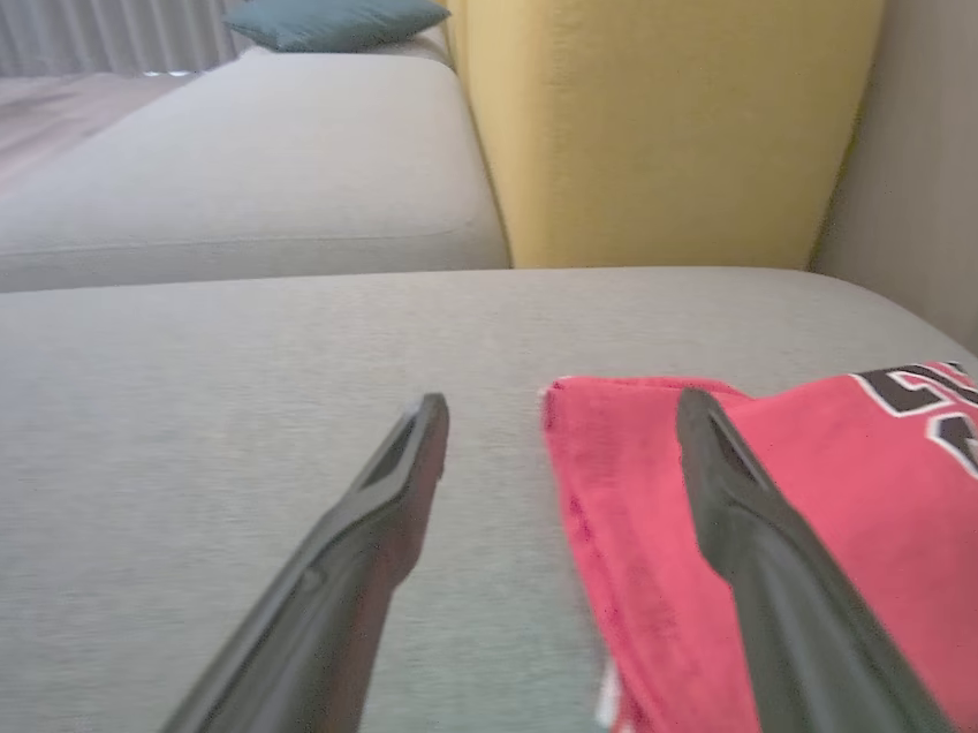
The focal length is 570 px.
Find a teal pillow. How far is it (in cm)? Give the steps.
Location: (346, 16)
Endpoints: (231, 29), (441, 6)
Size in the image = sqrt((441 - 231)^2 + (29 - 6)^2) = 211 px
Physical size ≈ 55.8 cm
Distance = focal length * physical size / size in the image = 570 * 55.8 / 211 = 150.7 cm
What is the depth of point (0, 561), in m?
0.188
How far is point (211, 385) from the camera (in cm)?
27.2
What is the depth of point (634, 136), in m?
0.478
